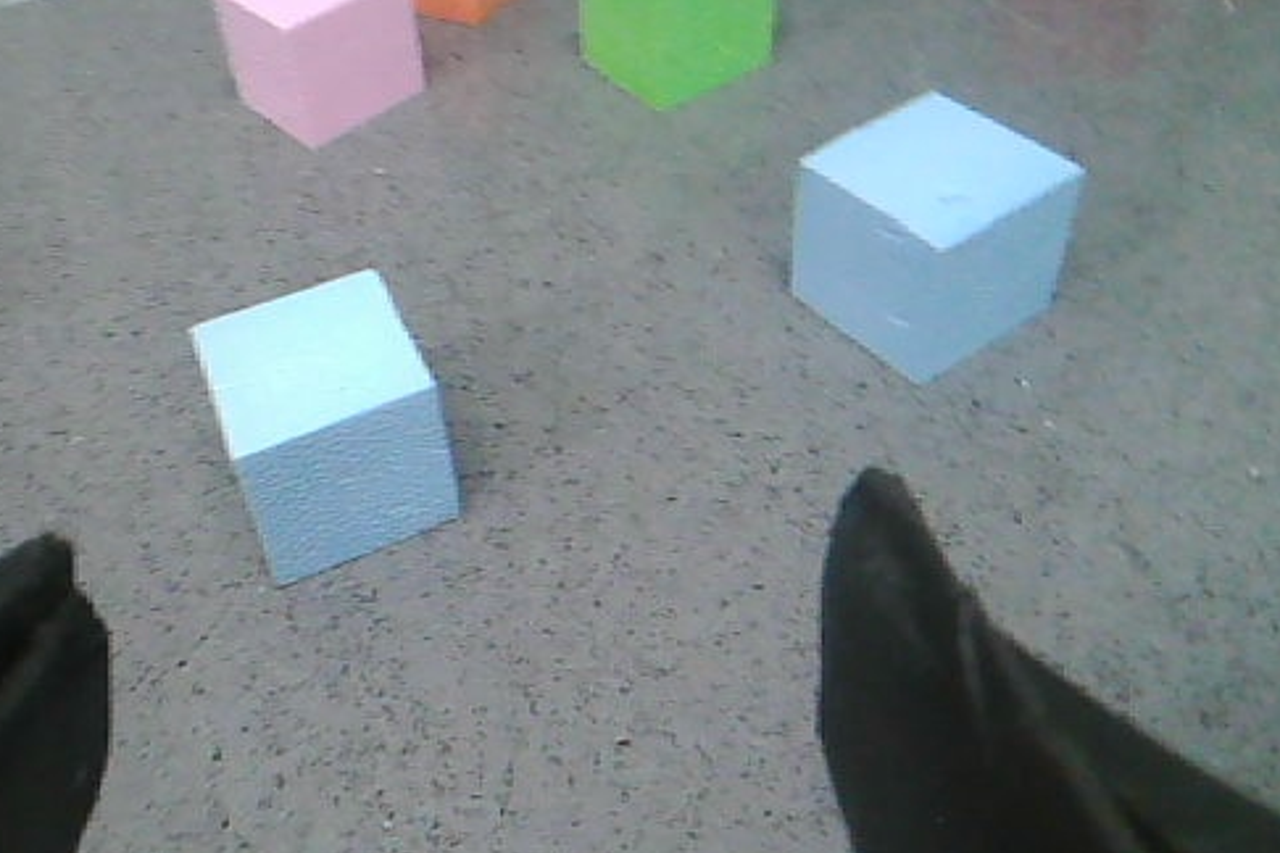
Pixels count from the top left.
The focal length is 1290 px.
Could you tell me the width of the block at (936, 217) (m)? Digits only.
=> 0.094
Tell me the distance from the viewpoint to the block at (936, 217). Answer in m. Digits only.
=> 0.384
